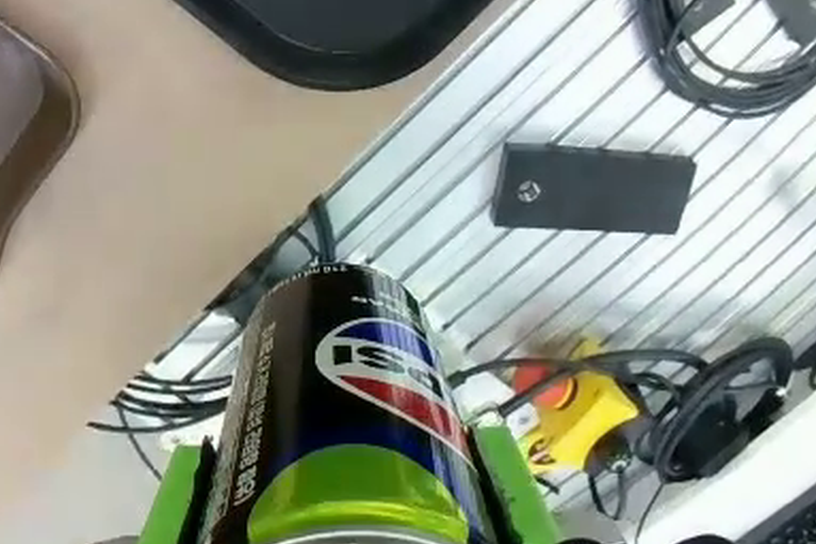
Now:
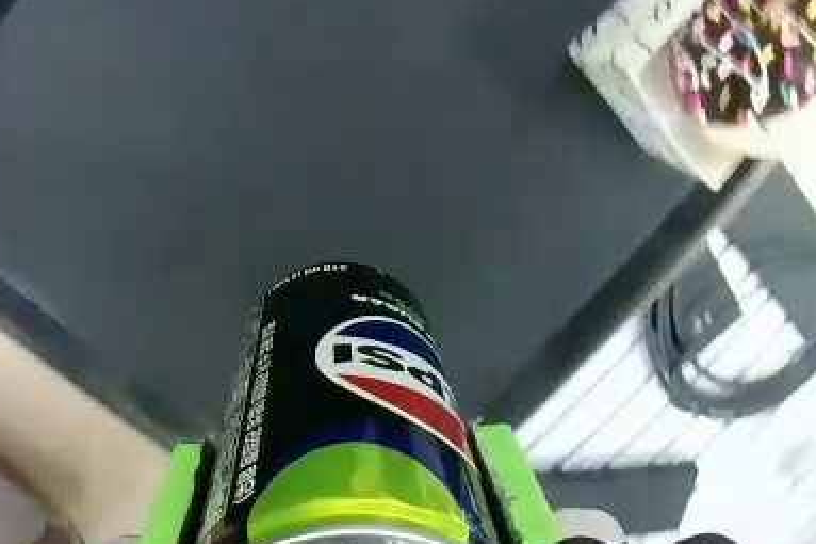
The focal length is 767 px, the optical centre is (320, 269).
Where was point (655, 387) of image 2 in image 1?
[651, 65]
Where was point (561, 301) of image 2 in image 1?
out of view
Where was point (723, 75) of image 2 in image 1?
out of view
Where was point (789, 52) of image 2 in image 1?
out of view
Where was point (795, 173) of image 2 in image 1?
out of view
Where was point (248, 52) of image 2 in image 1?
out of view
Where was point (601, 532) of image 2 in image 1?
on the gripper
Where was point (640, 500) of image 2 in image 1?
[638, 190]
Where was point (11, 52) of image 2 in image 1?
out of view
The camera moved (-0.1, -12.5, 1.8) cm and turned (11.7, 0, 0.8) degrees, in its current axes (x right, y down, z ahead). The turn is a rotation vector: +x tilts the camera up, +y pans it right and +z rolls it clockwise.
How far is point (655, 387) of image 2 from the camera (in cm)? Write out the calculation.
Match in image 1: (651, 65)
Lens distortion: too large to triangulate
Estimated depth ≈ 50.2 cm
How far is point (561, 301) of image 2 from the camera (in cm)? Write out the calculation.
Match in image 1: out of view, so can't triangulate
Estimated depth ≈ 30.4 cm
